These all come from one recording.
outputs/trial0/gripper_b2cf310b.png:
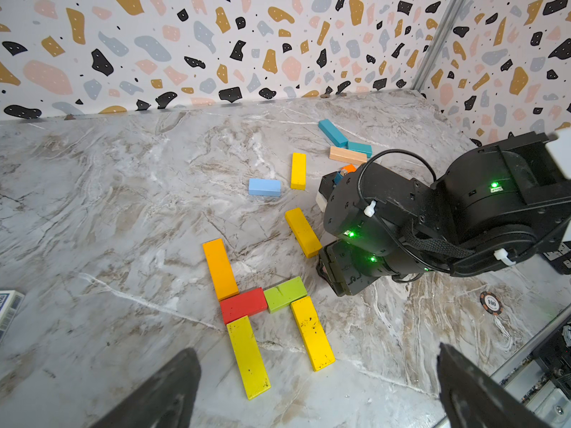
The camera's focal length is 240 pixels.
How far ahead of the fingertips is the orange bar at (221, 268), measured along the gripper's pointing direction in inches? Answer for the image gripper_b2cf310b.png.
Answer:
roughly 9.0 inches
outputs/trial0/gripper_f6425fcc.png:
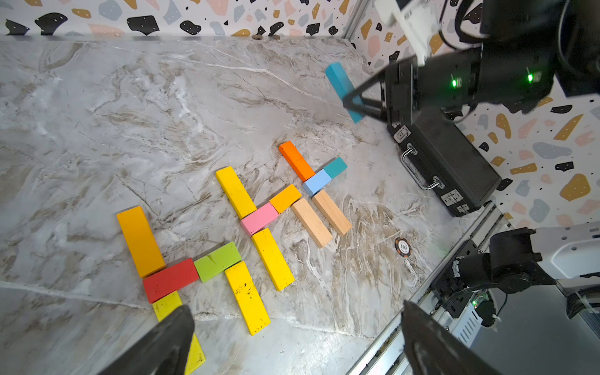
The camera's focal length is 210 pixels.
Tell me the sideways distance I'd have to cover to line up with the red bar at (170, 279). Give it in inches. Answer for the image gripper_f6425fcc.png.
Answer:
6.5 inches left
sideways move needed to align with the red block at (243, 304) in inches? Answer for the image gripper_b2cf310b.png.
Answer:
4.0 inches left
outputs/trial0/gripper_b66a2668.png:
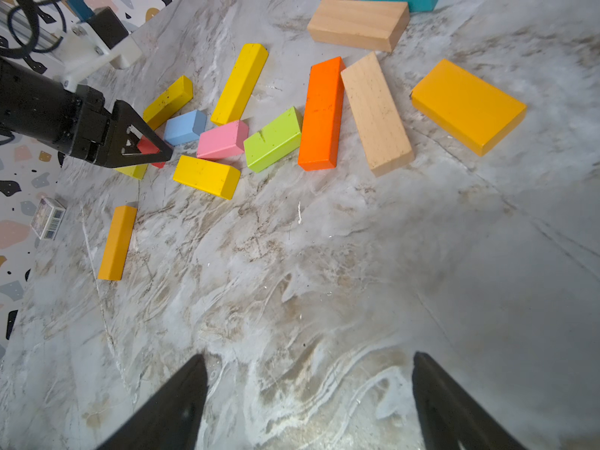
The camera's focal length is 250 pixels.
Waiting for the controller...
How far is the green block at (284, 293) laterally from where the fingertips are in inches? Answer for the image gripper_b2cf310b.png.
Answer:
1.9 inches left
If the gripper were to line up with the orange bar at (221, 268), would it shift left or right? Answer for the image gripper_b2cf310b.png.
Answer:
left
